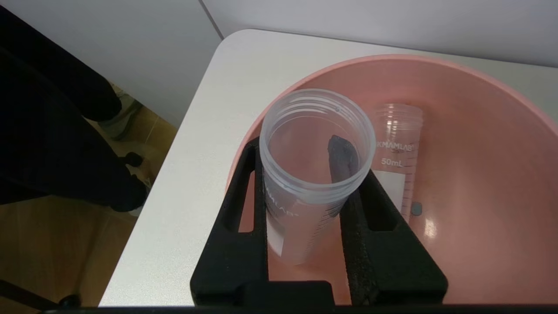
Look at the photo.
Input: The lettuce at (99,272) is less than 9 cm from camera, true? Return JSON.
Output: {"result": null}
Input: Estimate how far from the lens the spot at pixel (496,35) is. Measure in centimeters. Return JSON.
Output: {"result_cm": 18.8}
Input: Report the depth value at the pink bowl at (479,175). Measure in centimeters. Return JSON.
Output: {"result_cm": 15.0}
